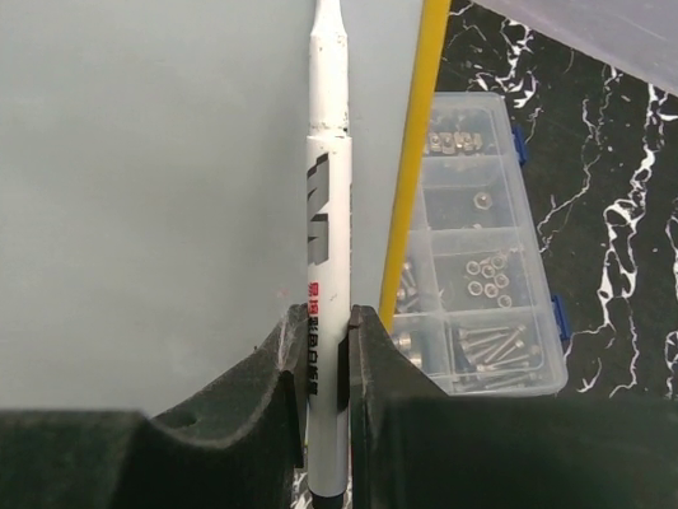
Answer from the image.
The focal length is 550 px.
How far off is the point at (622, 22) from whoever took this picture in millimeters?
420

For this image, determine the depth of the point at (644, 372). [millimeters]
351

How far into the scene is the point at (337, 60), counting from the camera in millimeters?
119

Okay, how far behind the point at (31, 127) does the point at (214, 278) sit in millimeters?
54

